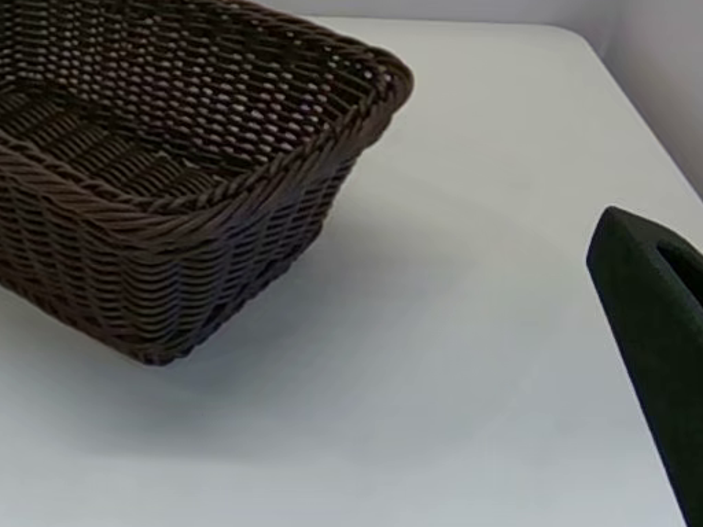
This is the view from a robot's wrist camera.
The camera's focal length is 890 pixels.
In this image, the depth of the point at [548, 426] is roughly 39.0 centimeters.
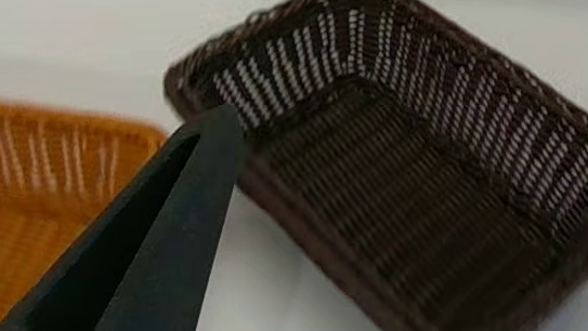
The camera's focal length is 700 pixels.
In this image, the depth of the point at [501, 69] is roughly 45.9 centimeters.
